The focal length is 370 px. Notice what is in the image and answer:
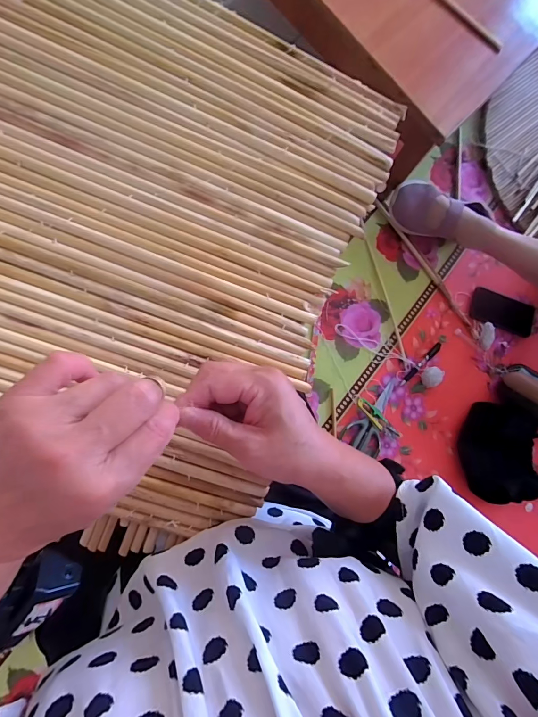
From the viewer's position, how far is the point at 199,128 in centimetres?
33.5

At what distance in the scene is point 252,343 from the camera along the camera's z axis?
1.088ft

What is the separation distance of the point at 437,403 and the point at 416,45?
651mm

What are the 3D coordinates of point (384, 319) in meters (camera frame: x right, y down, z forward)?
(0.257, -0.081, 0.816)

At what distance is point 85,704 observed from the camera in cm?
19.6

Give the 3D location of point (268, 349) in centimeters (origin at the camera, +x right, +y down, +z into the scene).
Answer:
(0.0, -0.6, 33.4)

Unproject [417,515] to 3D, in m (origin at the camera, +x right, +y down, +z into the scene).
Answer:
(0.115, 0.123, 0.272)

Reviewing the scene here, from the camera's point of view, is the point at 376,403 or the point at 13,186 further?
the point at 376,403

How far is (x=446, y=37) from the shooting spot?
2.170ft

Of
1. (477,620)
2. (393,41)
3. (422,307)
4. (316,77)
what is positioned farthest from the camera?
(422,307)

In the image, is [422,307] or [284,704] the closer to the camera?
[284,704]

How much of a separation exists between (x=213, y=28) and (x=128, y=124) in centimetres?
11.2

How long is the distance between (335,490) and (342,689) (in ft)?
0.373

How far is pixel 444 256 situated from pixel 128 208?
75.0 centimetres

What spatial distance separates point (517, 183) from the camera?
87.3 centimetres

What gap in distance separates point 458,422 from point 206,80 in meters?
0.764

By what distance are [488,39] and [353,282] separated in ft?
1.468

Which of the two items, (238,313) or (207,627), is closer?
(207,627)

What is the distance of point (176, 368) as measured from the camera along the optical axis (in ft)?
1.049

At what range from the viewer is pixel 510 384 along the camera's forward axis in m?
0.819

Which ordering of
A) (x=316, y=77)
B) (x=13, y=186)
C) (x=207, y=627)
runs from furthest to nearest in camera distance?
(x=316, y=77) > (x=13, y=186) > (x=207, y=627)

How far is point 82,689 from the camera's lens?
20.6cm

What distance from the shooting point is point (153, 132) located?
32.9 cm
